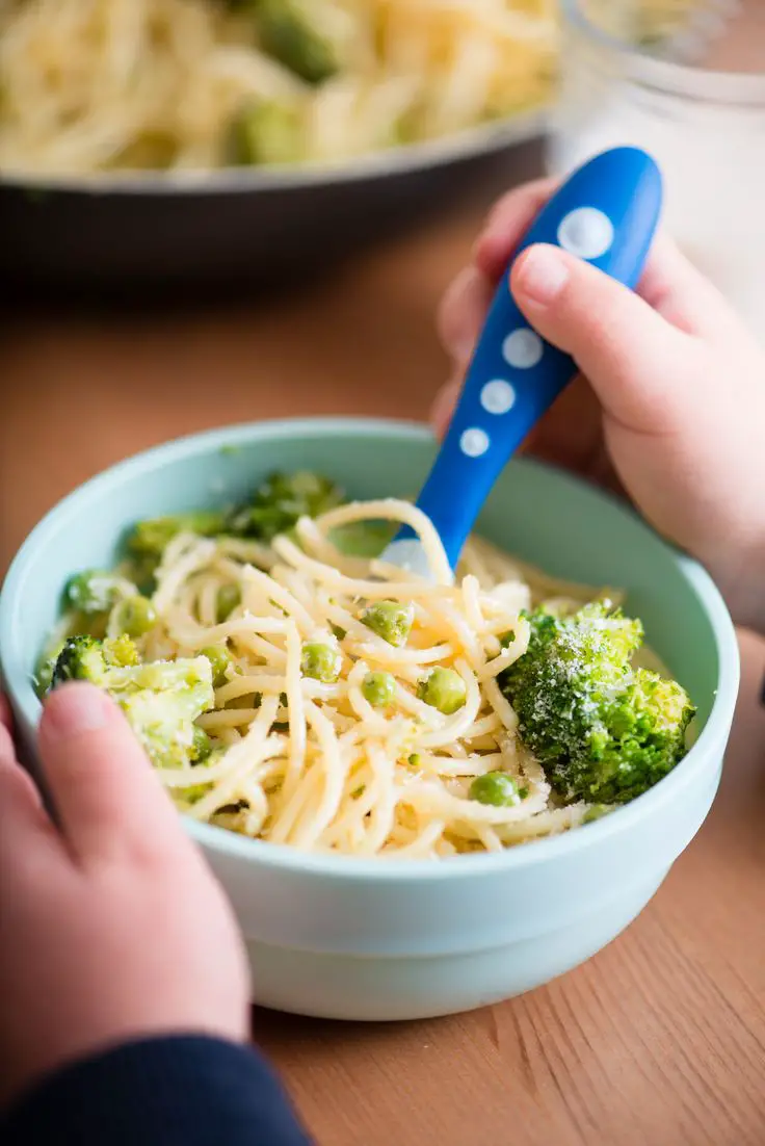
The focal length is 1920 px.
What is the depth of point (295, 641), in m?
0.307
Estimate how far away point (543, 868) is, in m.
0.272
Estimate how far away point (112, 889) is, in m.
0.257
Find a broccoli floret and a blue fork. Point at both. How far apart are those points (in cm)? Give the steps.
Broccoli floret: at (595, 706), depth ≈ 30.4 cm
Blue fork: at (522, 357), depth ≈ 34.0 cm
Gap across the image ≈ 6.0 cm
Depth gap = 34.0 - 30.4 = 3.6 cm
Total distance = sqrt(gap across the image^2 + depth gap^2) = sqrt(6.0^2 + 3.6^2) = 7.0 cm
